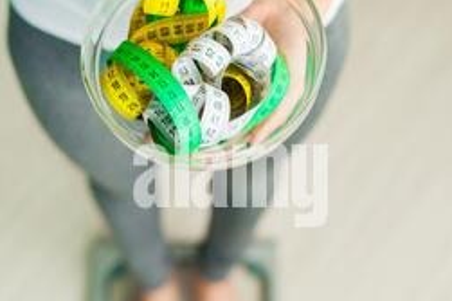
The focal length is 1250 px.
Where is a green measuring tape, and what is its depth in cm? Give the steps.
Location: (166, 96)
Endpoints: (126, 40), (195, 148)
Apparent size = √((195 - 126)² + (148 - 40)²) = 128 px
Physical size ≈ 10.7 cm
Distance = focal length · physical size / apparent size = 1250 · 10.7 / 128 = 104.5 cm
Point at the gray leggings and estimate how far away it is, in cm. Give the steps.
Location: (116, 159)
Endpoints: (11, 58), (256, 220)
Apparent size = √((256 - 11)² + (220 - 58)²) = 294 px
Physical size ≈ 31.3 cm
Distance = focal length · physical size / apparent size = 1250 · 31.3 / 294 = 133.1 cm
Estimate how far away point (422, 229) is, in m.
1.900
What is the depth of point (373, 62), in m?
1.995
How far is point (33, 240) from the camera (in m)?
1.860
